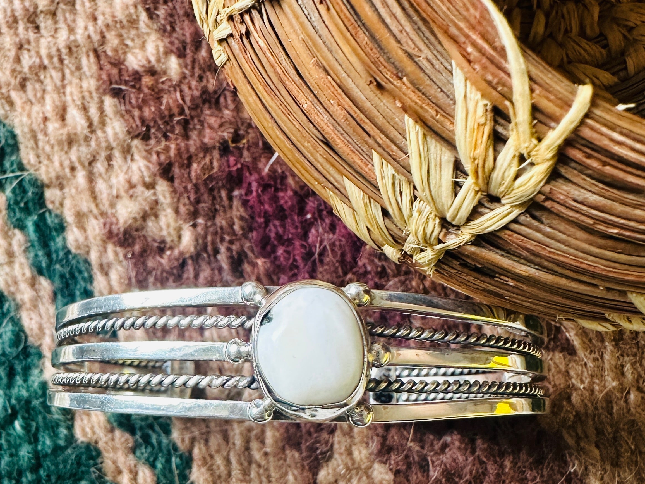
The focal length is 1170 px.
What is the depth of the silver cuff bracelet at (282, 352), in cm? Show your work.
Endpoints: (53, 352), (540, 352)
Actual size ≈ 5.6 cm
Size in the image = 540 - 53 = 487 px
Distance = focal length * actual size / size in the image = 1170 * 5.6 / 487 = 13.5 cm
